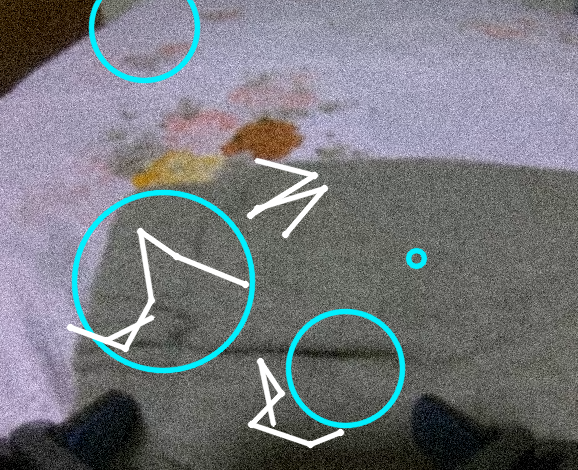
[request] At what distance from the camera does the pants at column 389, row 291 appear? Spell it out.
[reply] Seventeen centimetres
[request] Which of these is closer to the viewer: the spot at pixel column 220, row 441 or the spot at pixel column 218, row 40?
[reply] The spot at pixel column 220, row 441
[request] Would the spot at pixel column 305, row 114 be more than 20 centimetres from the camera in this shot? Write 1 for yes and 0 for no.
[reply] 1
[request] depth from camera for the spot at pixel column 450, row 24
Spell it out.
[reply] Fifty-eight centimetres
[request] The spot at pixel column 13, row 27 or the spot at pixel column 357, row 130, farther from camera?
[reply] The spot at pixel column 13, row 27
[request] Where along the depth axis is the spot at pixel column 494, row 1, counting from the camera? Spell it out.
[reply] Eighty-five centimetres
